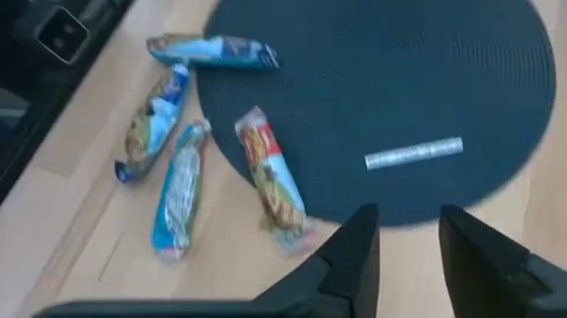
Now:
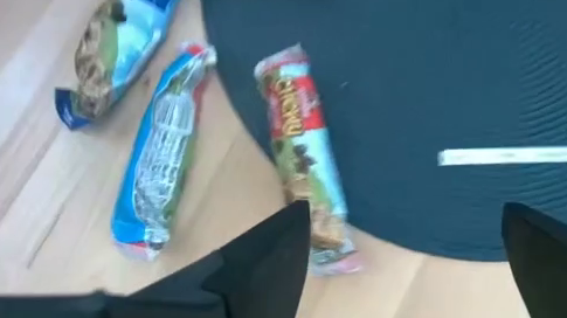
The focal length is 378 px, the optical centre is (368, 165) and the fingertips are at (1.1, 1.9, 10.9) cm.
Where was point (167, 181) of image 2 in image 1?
[186, 205]
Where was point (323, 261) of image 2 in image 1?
[292, 238]
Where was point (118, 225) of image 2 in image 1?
[157, 238]
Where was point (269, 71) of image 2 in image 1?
[242, 125]
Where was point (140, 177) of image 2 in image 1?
[169, 204]
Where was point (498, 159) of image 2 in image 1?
[403, 156]
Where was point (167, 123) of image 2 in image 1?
[184, 167]
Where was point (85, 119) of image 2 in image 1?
[133, 175]
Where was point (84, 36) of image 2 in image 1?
[131, 127]
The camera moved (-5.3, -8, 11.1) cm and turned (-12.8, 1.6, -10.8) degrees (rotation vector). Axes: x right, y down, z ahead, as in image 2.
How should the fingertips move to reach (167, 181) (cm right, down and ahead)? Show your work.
Match in image 1: (186, 205)
Lens distortion: small
With the camera's turn undone = (186, 205) rotated by (12.8, -1.6, 10.8) degrees = (174, 84)
Shift in y = 84 - 181 = -97 px
Pixels from centre = 84 - 165 = -81 px
Depth = (focal length * move down - pixels from centre * move ahead) / shift = (378 * (-8) - (-81) * 11.1) / (-97) = (-3024 - (-899.1)) / (-97) = -2124.9 / (-97) = 21.9 cm
Right of the camera = (x - centre x) * depth / focal length = (167 - 368) * 21.9 / 378 = -11.6 cm
Down from the camera = (y - centre y) * depth / focal length = (181 - 165) * 21.9 / 378 = 0.9 cm
From the fingertips = (right, down, depth) - fingertips = (-11.6, 0.9, 21.9) - (1.1, 1.9, 10.9) = (-12.7, -1.0, 11.0) cm
Between the fingers? no
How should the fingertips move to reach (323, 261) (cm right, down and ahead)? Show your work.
Match in image 1: (292, 238)
Lens distortion: small
With the camera's turn undone = (292, 238) rotated by (12.8, -1.6, 10.8) degrees = (278, 137)
Shift in y = 137 - 261 = -124 px
Pixels from centre = 137 - 165 = -28 px
Depth = (focal length * move down - pixels from centre * move ahead) / shift = (378 * (-8) - (-28) * 11.1) / (-124) = (-3024 - (-310.8)) / (-124) = -2713.2 / (-124) = 21.9 cm
Right of the camera = (x - centre x) * depth / focal length = (323 - 368) * 21.9 / 378 = -2.6 cm
Down from the camera = (y - centre y) * depth / focal length = (261 - 165) * 21.9 / 378 = 5.6 cm
From the fingertips = (right, down, depth) - fingertips = (-2.6, 5.6, 21.9) - (1.1, 1.9, 10.9) = (-3.7, 3.7, 11.0) cm
Between the fingers? no
